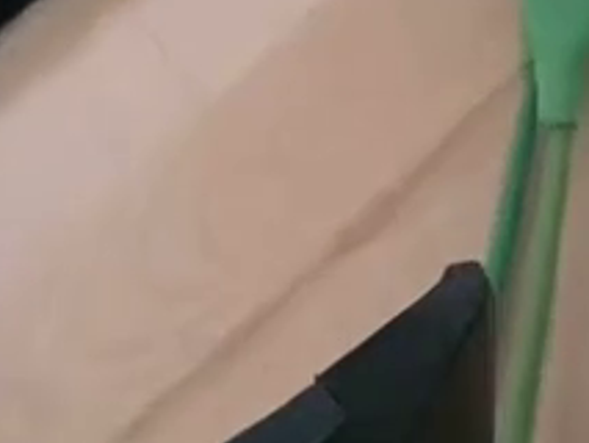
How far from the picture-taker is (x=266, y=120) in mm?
197

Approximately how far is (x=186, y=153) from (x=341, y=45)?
0.133 feet

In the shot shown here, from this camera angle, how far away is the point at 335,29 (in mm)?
197

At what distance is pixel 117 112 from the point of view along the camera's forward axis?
219mm

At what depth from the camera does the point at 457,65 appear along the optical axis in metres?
0.178

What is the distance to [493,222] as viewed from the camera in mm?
162

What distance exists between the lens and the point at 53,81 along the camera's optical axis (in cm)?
23.3

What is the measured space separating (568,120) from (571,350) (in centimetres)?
3.9

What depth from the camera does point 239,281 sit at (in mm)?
186

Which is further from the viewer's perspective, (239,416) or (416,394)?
(239,416)

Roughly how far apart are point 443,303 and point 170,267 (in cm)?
11.0

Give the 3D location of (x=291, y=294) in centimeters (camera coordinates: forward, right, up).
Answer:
(17.8, 0.0, -1.4)

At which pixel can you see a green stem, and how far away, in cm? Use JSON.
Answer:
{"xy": [524, 344], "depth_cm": 15.1}

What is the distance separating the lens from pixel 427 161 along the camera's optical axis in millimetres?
174

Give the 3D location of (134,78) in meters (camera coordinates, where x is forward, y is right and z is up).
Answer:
(0.220, -0.035, 0.033)

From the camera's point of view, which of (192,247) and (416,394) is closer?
(416,394)

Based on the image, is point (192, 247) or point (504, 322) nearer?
point (504, 322)

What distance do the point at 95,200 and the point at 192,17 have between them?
4.7 centimetres
